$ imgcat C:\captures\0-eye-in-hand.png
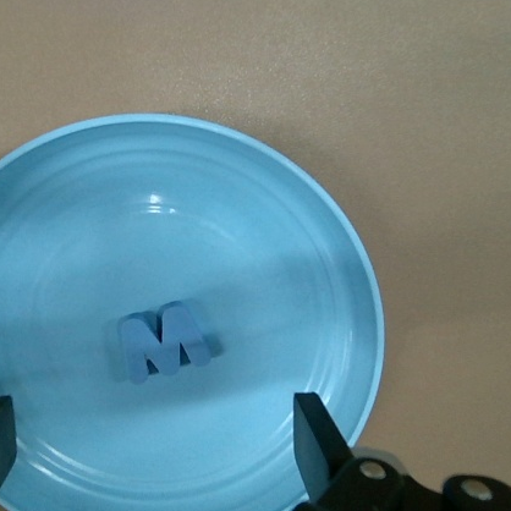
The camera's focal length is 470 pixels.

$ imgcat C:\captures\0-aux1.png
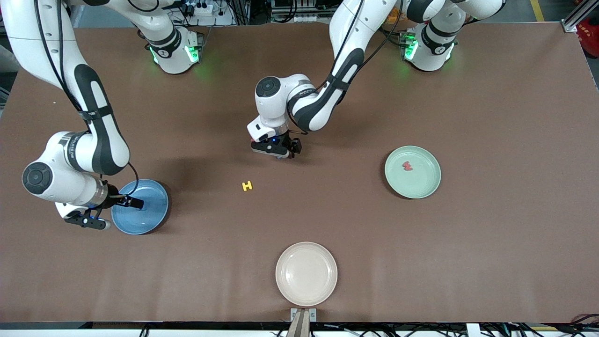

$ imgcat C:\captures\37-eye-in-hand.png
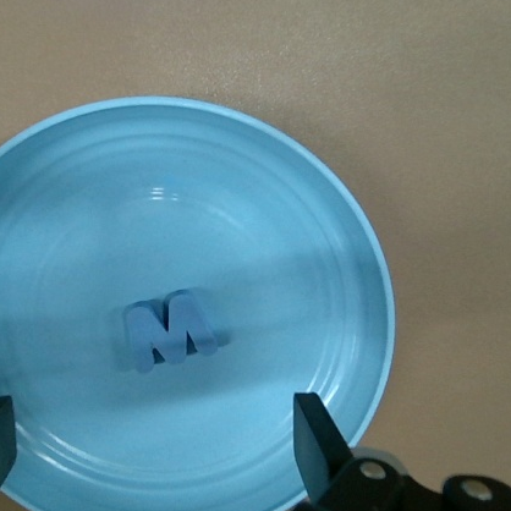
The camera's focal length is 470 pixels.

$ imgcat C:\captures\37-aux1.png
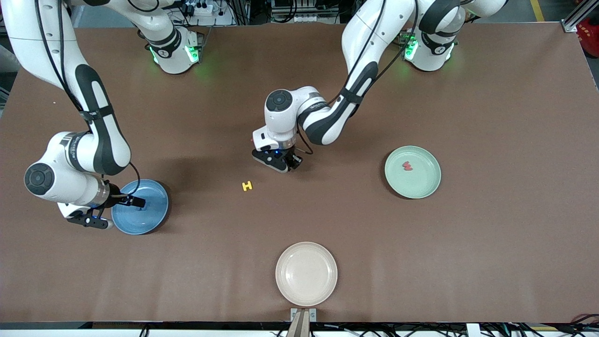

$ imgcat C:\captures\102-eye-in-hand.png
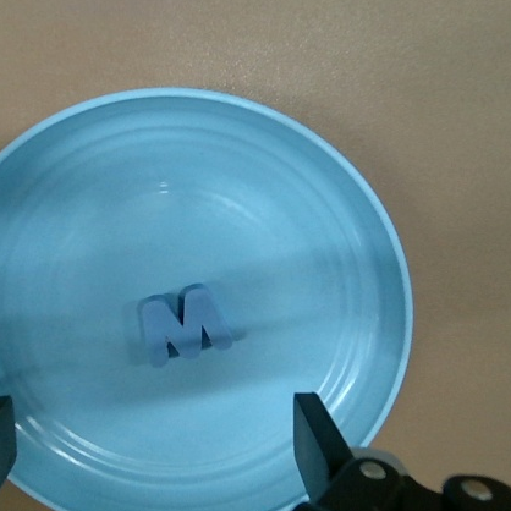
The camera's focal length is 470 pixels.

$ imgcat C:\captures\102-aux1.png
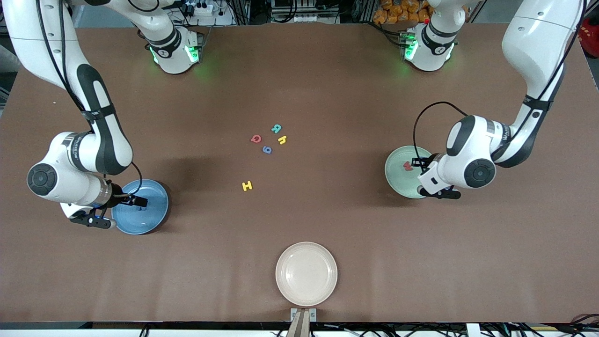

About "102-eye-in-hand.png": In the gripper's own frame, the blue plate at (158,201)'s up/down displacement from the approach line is 6.6 cm up.
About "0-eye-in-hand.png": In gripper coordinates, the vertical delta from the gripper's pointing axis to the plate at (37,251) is 4.4 cm up.
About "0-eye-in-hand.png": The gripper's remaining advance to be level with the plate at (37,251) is 5.1 cm.
